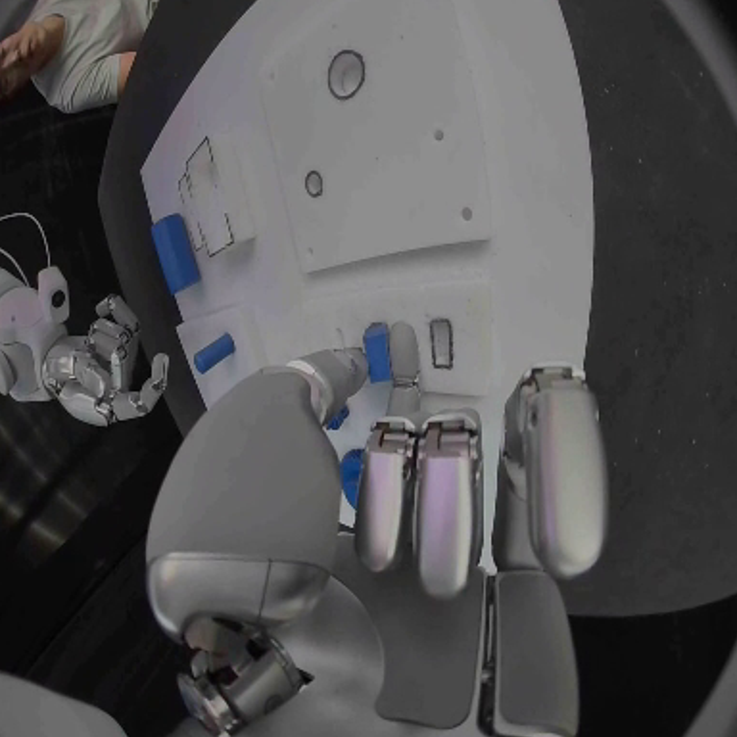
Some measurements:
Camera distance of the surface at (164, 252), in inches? About 7.2 inches from the camera.
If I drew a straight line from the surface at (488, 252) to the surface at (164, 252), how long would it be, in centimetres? Just about 25.5 centimetres.
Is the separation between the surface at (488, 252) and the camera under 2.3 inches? No.
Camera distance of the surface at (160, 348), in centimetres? About 35.2 centimetres.
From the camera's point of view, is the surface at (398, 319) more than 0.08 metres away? Yes.
